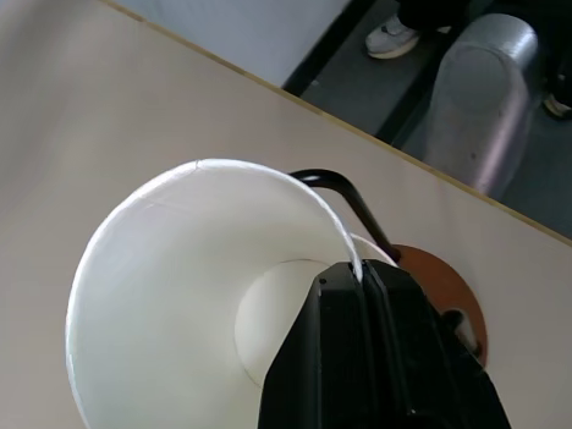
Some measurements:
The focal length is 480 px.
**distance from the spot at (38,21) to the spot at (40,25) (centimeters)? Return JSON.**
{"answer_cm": 0.7}

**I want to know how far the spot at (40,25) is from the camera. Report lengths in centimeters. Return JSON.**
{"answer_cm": 47.3}

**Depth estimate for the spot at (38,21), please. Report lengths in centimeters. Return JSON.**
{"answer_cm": 47.7}

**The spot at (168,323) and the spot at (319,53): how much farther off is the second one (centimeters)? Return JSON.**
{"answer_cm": 101.7}

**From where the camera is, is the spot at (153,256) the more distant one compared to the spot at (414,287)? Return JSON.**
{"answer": true}

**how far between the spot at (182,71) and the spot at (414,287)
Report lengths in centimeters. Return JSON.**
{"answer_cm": 34.4}

